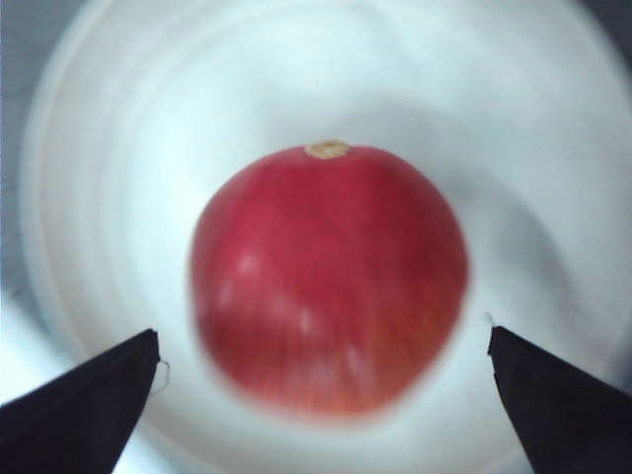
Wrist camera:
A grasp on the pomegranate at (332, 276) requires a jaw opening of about 7.0 cm.
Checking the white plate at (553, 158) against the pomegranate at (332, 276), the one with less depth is the pomegranate.
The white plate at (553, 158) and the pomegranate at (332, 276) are 9.3 cm apart.
